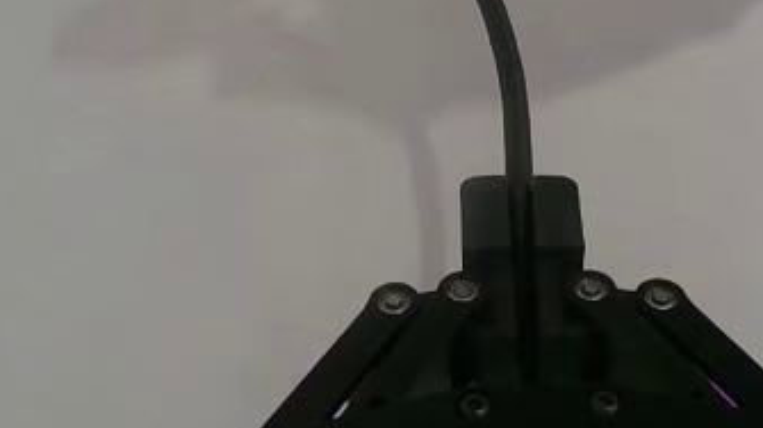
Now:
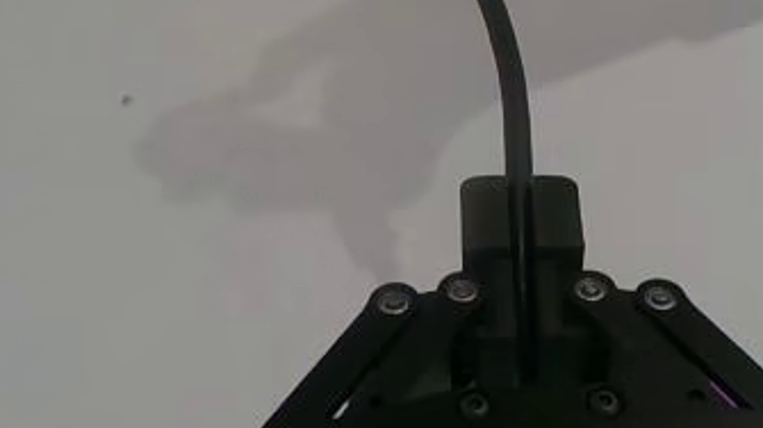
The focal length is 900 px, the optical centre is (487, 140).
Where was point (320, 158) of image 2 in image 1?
out of view
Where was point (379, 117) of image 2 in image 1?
out of view
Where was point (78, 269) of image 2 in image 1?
out of view
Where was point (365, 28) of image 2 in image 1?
out of view
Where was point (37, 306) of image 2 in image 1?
out of view
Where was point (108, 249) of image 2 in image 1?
[24, 67]
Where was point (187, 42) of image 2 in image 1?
out of view
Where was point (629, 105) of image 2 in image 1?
out of view
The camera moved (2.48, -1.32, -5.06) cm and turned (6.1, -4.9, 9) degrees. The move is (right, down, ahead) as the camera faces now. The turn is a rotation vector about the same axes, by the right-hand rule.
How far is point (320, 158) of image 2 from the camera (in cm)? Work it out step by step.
In image 1: out of view, so can't triangulate
Depth by eye ≈ 33.7 cm
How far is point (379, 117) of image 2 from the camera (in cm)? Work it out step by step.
In image 1: out of view, so can't triangulate
Depth by eye ≈ 33.8 cm
